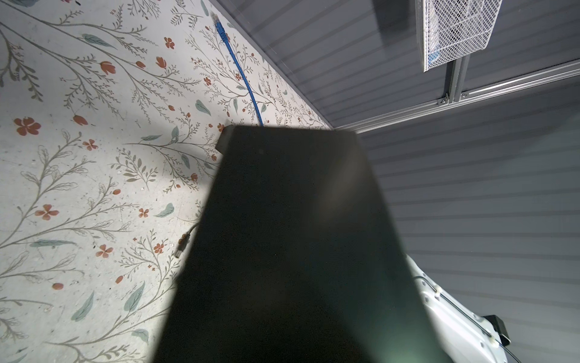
- So which is further, point x=103, y=328 or point x=163, y=174?
- point x=163, y=174
- i need the depth for point x=439, y=239
Roughly is fine.
- 72 centimeters
- Checking: how far is point x=133, y=343 from my camera right now? Roughly is fine.
- 24 centimeters
- Does point x=374, y=76 sit beyond the 35 centimeters mark from the camera? Reply YES or NO.
- YES
- For the log: distance between point x=133, y=343 and point x=146, y=251? Roughly is fine.
- 10 centimeters
- Could you check if point x=192, y=138 is closer to the camera than 20 centimeters? Reply YES or NO.
- NO
- Calculate the distance from point x=163, y=174 to point x=103, y=328. Roughly is fine.
- 18 centimeters
- So is point x=146, y=251 further from the camera than 10 centimeters, would you say? Reply YES or NO.
- YES
